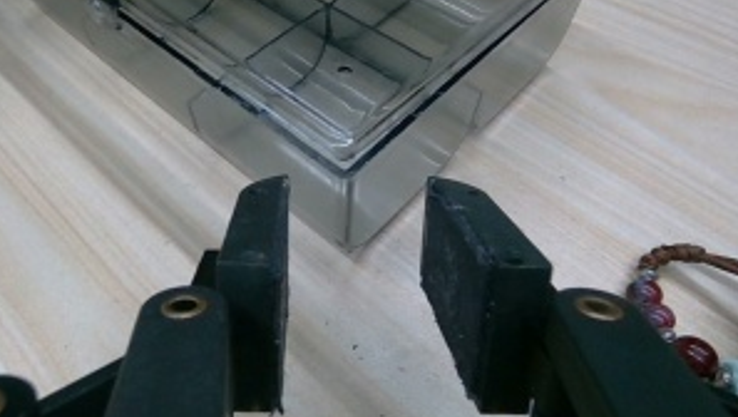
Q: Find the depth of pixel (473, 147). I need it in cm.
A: 18.4
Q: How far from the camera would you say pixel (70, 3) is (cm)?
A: 17.2
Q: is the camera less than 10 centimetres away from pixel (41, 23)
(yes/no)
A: No.
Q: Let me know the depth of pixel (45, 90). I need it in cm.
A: 18.9
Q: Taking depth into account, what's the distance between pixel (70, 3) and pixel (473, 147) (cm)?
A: 14.6
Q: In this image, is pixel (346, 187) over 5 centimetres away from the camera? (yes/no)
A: Yes.
